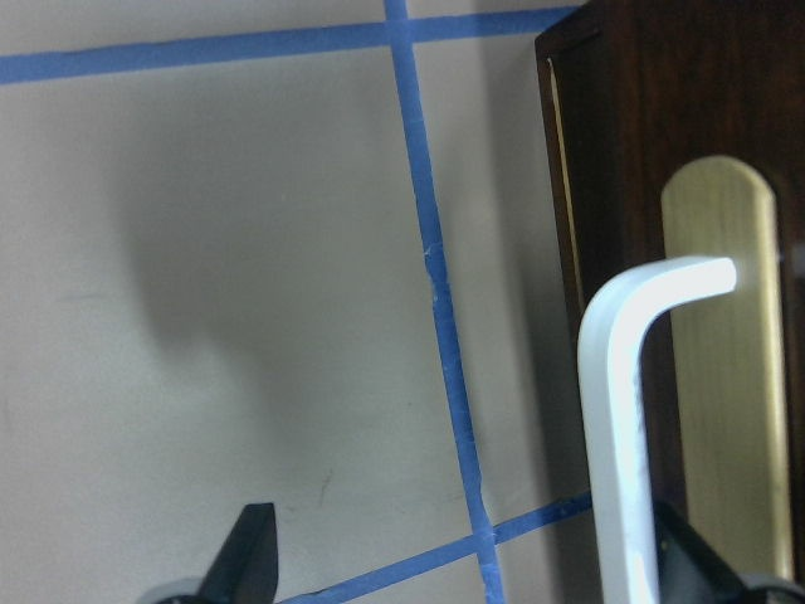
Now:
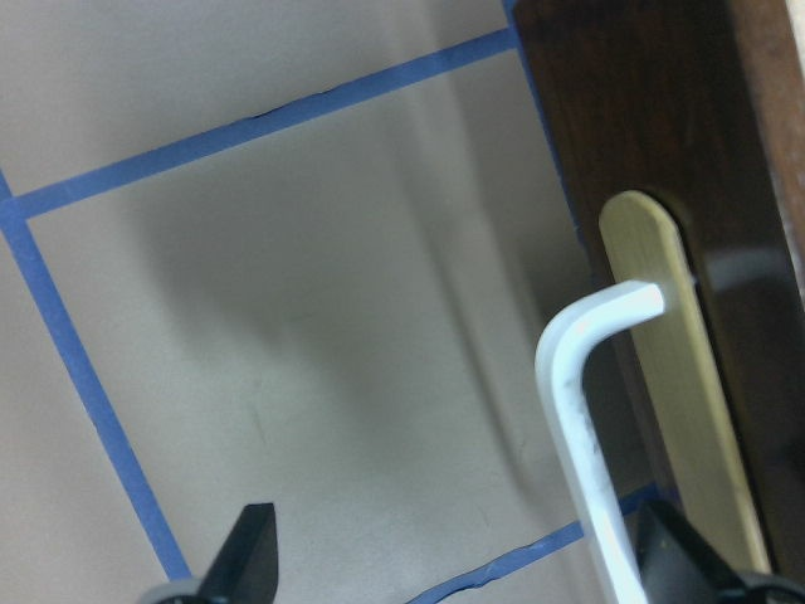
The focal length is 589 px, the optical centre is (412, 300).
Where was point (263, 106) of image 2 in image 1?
[66, 52]
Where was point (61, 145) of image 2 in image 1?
out of view
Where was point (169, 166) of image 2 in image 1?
out of view
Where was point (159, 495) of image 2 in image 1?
out of view
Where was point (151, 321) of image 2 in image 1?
out of view
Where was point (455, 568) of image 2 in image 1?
out of view
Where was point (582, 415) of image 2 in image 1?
moved
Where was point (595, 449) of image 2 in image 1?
moved
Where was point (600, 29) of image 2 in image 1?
moved
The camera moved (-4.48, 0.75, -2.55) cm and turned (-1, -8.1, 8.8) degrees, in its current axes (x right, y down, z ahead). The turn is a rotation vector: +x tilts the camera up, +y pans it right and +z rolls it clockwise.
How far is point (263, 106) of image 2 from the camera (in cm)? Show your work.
Match in image 1: (66, 52)
Lens distortion: small
Without the rotation = (66, 52) rotated by (1, 8.1, -8.8) degrees = (137, 104)
Disparity in x = 137 - 263 = -126 px
Pixels from centre = 137 - 412 = -275 px
Depth = (focal length · move right - pixels from centre · move ahead) / disparity = (589 · (-4.48) - (-275) · (-2.55)) / (-126) = (-2638.72 - 701.25) / (-126) = -3339.97 / (-126) = 26.5 cm
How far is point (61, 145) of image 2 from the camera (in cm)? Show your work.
Match in image 1: out of view, so can't triangulate
Depth ≈ 24.8 cm
